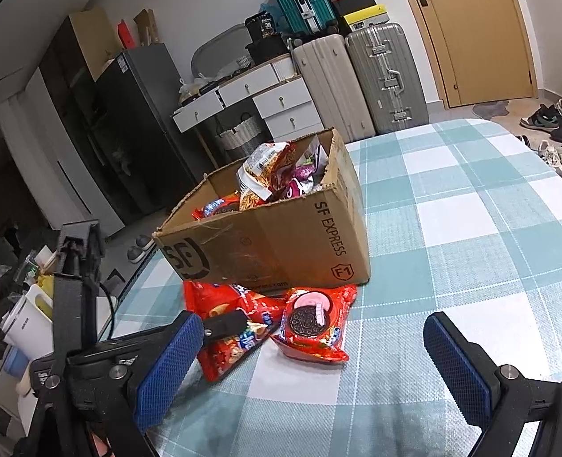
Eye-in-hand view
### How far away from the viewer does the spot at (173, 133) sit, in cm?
Roughly 190.0 centimeters

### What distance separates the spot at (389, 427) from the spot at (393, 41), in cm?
Roughly 163.8 centimeters

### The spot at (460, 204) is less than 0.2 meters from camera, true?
No

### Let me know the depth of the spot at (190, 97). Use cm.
Roughly 174.6 centimeters

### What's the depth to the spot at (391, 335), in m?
Roughly 0.179 meters

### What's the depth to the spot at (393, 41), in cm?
Roughly 115.2 centimeters

